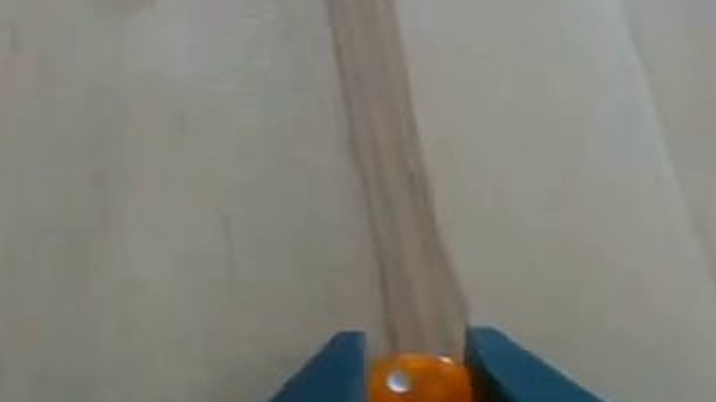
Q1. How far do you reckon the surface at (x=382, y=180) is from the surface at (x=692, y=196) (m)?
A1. ~0.054 metres

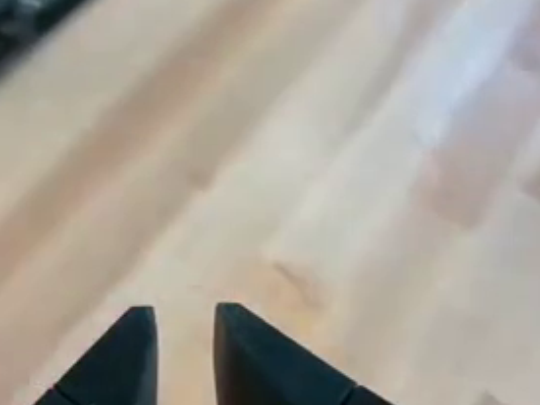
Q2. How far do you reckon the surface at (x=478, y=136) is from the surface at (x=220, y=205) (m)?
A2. ~0.175 metres

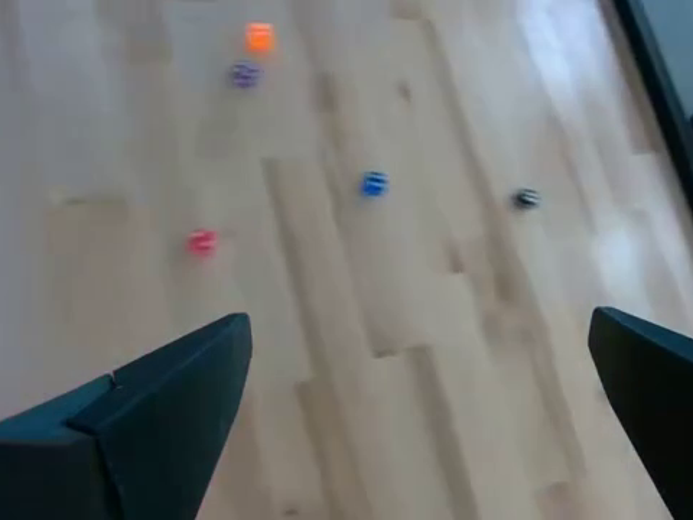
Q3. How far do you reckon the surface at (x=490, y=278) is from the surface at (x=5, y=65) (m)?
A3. ~0.358 metres

